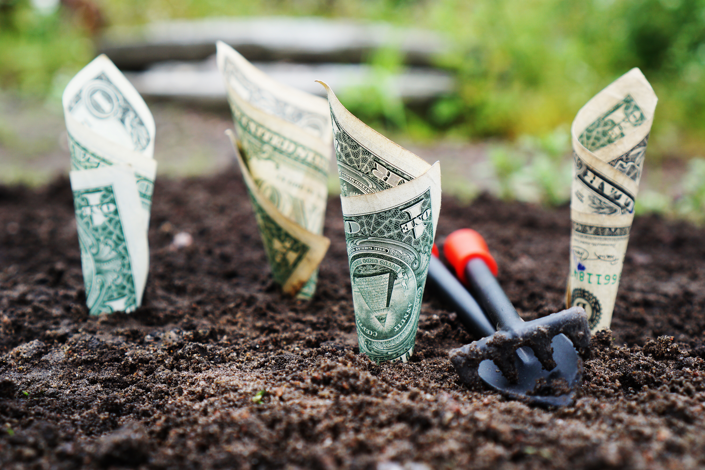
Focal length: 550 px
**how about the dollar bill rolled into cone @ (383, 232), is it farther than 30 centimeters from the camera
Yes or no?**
no

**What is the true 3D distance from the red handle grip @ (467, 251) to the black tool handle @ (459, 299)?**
2.2 centimeters

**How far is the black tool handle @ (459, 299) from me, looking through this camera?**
18.8 centimeters

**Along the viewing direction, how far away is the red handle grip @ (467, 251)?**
20.1 centimeters

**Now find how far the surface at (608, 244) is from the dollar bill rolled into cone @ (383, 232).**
7.8 centimeters

